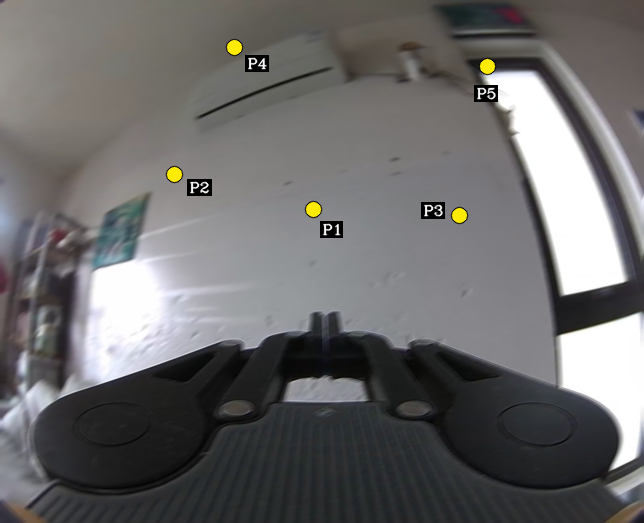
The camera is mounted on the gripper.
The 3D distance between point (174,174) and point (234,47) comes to 82.7 centimetres.
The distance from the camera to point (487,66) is 107.0 centimetres.
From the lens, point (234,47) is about 137.3 centimetres away.
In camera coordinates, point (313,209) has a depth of 97.1 centimetres.
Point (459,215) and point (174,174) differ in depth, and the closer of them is point (459,215).
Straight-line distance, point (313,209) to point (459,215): 45.8 centimetres.
